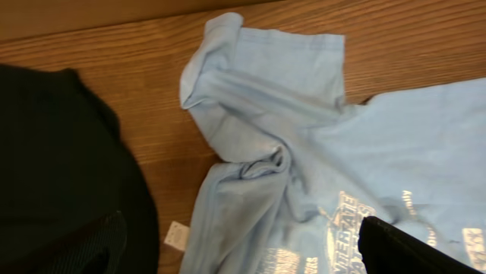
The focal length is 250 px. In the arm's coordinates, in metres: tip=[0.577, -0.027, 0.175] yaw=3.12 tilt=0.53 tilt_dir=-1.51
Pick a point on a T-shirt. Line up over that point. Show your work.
T-shirt: at (335, 162)
Where the gripper would land: (250, 180)
Error right in the picture ≈ 0.092 m
Error up in the picture ≈ 0.021 m
Picture right, in the arm's axes = (cos(yaw), sin(yaw)) = (cos(3.12), sin(3.12)) = (-1.000, 0.022)
Picture up, in the arm's axes = (-sin(yaw), cos(yaw)) = (-0.022, -1.000)
Move = error right × picture right + error up × picture up = 0.092 × (-1.000, 0.022) + 0.021 × (-0.022, -1.000) = (-0.092, -0.019) m
New position = tip + move = (0.577, -0.027) + (-0.092, -0.019) = (0.485, -0.046) m
Distance to move = √((-0.092)² + (-0.019)²) = 0.094 m
Lined up already (within 0.02 m)? 0.094 ≥ 0.02, so no
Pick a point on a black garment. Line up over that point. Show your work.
Black garment: at (77, 202)
Where the gripper would land: (250, 180)
Error right in the picture ≈ -0.190 m
Error up in the picture ≈ -0.026 m
Picture right, in the arm's axes = (cos(yaw), sin(yaw)) = (cos(3.12), sin(3.12)) = (-1.000, 0.022)
Picture up, in the arm's axes = (-sin(yaw), cos(yaw)) = (-0.022, -1.000)
Move = error right × picture right + error up × picture up = -0.190 × (-1.000, 0.022) + (-0.026) × (-0.022, -1.000) = (0.191, 0.022) m
New position = tip + move = (0.577, -0.027) + (0.191, 0.022) = (0.768, -0.005) m
Distance to move = √(0.191² + 0.022²) = 0.192 m
Lined up already (within 0.02 m)? 0.192 ≥ 0.02, so no
